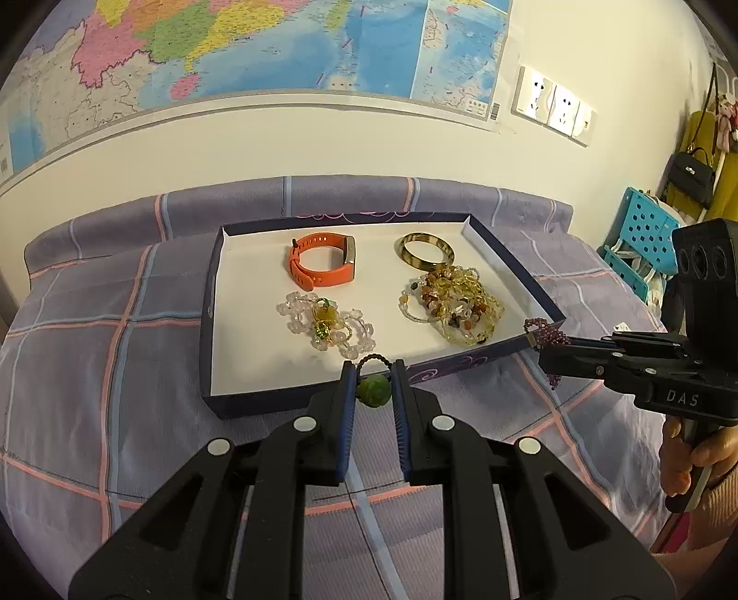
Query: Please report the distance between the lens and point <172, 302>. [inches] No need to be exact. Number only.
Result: 8
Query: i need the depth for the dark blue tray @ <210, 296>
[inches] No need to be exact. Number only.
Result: 8
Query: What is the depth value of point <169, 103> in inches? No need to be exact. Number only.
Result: 8
